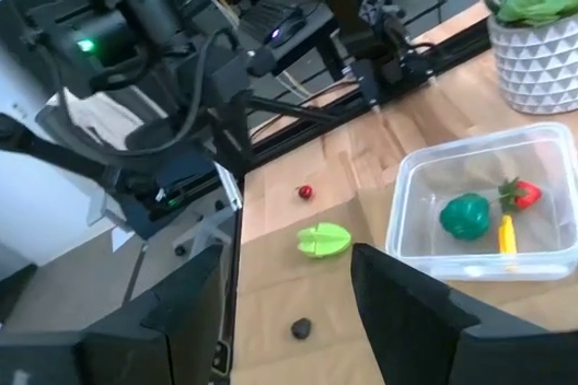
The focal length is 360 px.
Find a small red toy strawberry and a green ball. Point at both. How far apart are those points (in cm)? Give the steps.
Small red toy strawberry: pixel (519, 193), depth ≈ 37.8 cm
Green ball: pixel (465, 222), depth ≈ 38.2 cm
Gap in the image plane ≈ 6.5 cm
Depth gap = 38.2 − 37.8 = 0.4 cm
Straight-line distance = √(gap in the image plane² + depth gap²) = √(6.5² + 0.4²) = 6.5 cm
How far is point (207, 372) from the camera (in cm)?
8.5
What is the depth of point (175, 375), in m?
0.06
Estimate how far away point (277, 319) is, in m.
0.48
